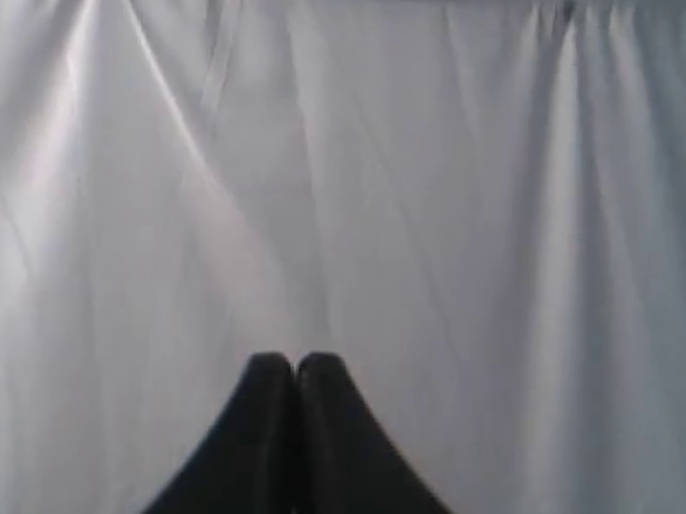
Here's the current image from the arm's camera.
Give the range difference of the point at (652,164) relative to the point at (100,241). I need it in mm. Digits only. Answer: 423
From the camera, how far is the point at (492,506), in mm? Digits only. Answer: 1111
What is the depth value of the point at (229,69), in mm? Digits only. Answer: 1004
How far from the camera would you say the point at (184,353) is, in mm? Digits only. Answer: 928
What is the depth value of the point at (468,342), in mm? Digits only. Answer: 1123
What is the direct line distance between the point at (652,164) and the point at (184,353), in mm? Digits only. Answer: 797
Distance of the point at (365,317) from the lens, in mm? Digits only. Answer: 1051
